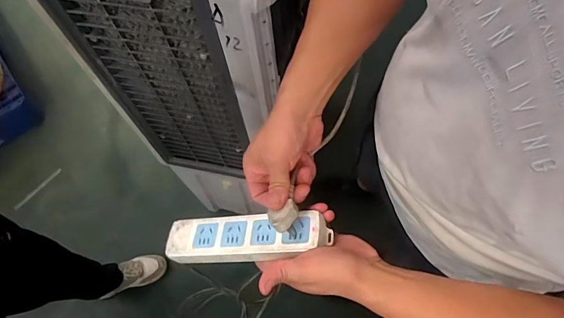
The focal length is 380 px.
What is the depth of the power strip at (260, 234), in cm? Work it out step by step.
Edge pixels: (165, 245), (334, 233)
Physical size: about 21.8 cm
Size in pixels = sqrt((334 - 165)^2 + (245 - 233)^2) = 169 px
Distance = focal length * physical size / size in pixels = 380 * 21.8 / 169 = 49.0 cm
